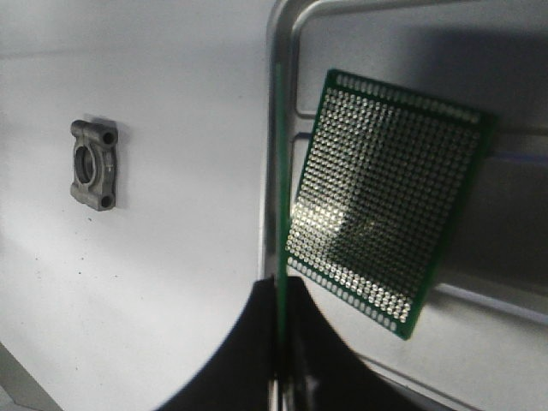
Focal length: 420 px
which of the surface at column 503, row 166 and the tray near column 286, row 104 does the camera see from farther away the tray near column 286, row 104
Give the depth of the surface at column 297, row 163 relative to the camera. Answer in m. 0.170 m
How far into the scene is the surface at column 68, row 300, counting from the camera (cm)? 34.4 cm
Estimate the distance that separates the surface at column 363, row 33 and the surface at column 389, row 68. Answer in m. 0.016 m
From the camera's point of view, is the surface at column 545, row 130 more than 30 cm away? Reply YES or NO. NO
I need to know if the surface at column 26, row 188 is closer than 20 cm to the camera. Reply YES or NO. NO
